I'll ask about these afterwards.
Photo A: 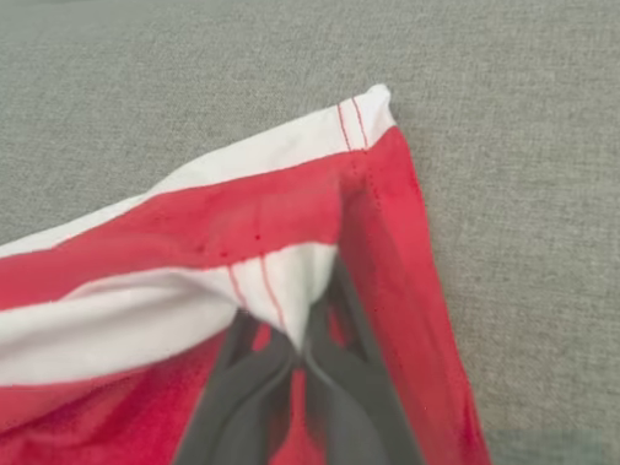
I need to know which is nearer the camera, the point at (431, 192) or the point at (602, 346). the point at (602, 346)
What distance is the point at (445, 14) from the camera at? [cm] around 21.7 cm
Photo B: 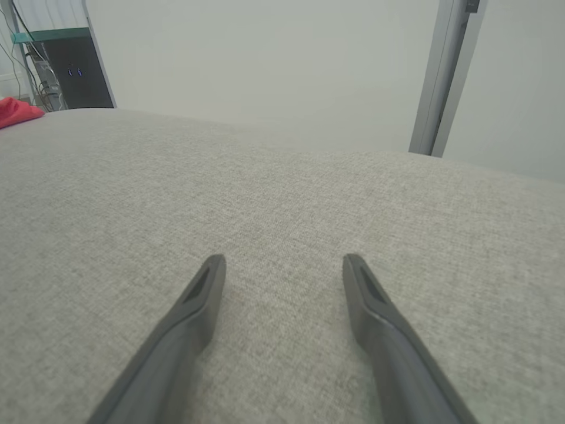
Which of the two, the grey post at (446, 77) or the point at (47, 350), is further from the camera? the grey post at (446, 77)
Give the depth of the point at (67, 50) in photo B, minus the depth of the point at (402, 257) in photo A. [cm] 158.2 cm
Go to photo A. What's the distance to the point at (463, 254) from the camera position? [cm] around 16.5 cm
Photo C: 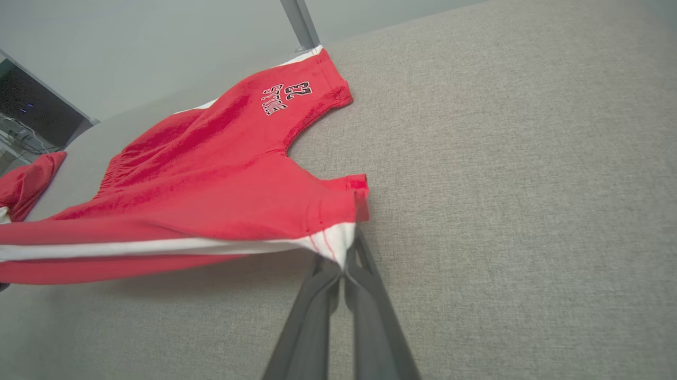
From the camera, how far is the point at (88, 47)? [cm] around 75.1 cm
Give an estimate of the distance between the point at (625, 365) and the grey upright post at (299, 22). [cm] around 79.0 cm
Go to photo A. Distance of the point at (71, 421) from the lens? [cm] around 16.6 cm
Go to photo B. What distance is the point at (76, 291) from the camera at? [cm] around 10.6 cm
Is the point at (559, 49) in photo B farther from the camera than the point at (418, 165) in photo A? yes
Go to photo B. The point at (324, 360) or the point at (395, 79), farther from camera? the point at (395, 79)
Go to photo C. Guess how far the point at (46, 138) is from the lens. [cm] around 165.9 cm
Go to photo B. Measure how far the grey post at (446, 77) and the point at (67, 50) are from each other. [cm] around 212.6 cm
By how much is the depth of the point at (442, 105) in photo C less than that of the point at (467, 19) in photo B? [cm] 19.7 cm
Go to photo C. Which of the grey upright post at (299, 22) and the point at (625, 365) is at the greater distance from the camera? the grey upright post at (299, 22)
